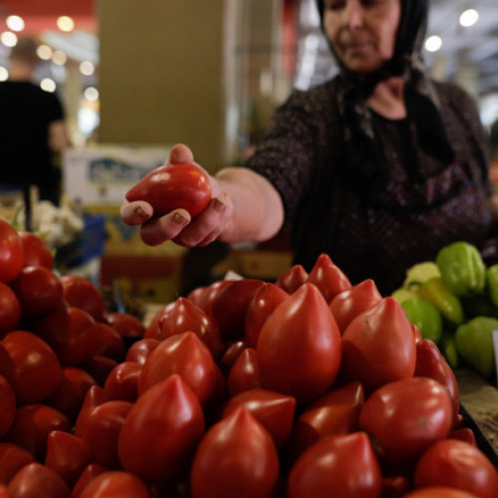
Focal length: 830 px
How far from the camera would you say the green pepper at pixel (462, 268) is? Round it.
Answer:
about 115 centimetres
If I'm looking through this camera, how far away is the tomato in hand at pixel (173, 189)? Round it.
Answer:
about 91 centimetres
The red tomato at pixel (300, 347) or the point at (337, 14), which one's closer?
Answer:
the red tomato at pixel (300, 347)
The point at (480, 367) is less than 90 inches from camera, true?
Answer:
yes
